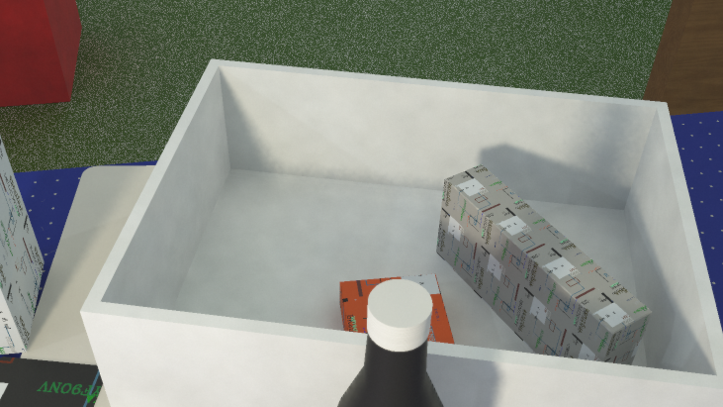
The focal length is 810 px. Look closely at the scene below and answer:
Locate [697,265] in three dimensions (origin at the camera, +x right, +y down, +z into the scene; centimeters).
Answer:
(22.8, 4.2, 55.0)

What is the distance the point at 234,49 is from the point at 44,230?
70.08 inches

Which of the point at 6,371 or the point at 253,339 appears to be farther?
the point at 6,371

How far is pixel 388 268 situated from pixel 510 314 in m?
0.116

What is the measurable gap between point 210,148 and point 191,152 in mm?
54

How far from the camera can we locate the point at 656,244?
645mm

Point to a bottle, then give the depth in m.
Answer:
(393, 387), 0.393 m

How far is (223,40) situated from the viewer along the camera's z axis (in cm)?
248.6

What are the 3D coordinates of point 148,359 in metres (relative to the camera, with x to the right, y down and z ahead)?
(-0.139, 0.102, 0.534)

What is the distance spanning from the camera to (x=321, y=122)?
2.460 ft

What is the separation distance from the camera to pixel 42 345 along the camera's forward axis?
0.639 m

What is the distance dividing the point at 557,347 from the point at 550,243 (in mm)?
78

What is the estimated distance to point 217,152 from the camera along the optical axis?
0.748 metres

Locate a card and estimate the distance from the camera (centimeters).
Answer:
(40, 392), 60.5 centimeters

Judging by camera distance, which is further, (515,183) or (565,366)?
(515,183)

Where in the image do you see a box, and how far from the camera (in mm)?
(535, 274), 599 mm

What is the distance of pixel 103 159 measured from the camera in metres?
2.043

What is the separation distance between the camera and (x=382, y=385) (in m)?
0.395

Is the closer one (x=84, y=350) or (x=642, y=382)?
(x=642, y=382)

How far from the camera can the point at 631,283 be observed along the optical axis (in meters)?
0.697
